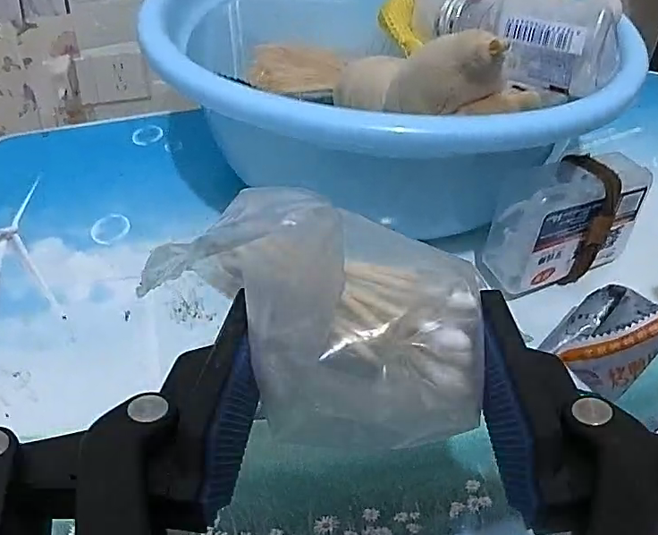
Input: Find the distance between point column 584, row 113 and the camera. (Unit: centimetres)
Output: Approx. 17.5 cm
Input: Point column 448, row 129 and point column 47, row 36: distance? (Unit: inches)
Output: Approx. 30.6 in
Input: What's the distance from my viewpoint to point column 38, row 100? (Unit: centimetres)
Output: Approx. 78.6 cm
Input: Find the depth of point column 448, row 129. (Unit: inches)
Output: Approx. 6.5 in
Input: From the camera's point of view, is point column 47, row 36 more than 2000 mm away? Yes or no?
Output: No
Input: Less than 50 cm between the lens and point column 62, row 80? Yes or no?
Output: No
